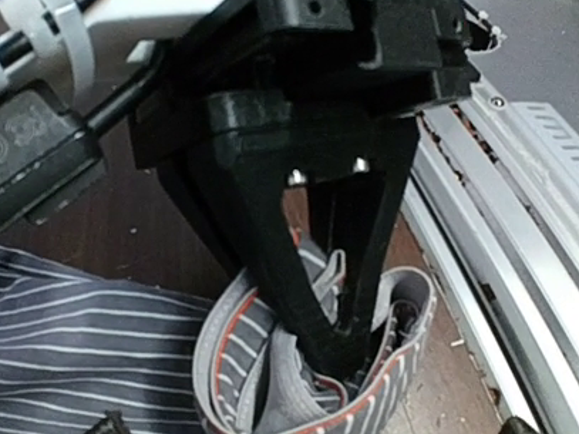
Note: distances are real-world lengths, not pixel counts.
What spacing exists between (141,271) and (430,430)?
5.10 inches

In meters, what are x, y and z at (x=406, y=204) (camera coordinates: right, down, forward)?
(0.059, -0.006, 0.235)

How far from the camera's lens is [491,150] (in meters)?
0.271

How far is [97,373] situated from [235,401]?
61 millimetres

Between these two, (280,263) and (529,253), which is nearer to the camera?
(280,263)

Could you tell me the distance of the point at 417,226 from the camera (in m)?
0.227

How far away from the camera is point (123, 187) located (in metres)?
0.226

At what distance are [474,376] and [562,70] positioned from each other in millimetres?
317

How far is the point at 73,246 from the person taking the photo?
198mm

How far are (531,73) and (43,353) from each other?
38.2 centimetres

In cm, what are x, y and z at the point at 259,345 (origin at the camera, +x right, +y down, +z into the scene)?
(-0.8, 3.5, 12.9)

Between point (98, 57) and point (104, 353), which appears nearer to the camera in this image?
point (98, 57)

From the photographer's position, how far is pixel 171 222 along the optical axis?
8.38 inches

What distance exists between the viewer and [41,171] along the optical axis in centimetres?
8.7

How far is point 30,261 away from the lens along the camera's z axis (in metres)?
0.184

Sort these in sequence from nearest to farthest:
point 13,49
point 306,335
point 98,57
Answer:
1. point 13,49
2. point 98,57
3. point 306,335

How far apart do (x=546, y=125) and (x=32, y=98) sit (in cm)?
31.0

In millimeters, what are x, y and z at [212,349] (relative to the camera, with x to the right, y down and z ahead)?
(-20, 34, 119)

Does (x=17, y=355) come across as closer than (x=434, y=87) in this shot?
No

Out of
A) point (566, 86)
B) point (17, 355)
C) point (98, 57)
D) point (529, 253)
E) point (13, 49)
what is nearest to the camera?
point (13, 49)

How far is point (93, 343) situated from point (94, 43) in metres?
0.105

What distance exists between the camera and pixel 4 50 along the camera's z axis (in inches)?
3.11

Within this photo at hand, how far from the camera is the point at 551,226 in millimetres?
229
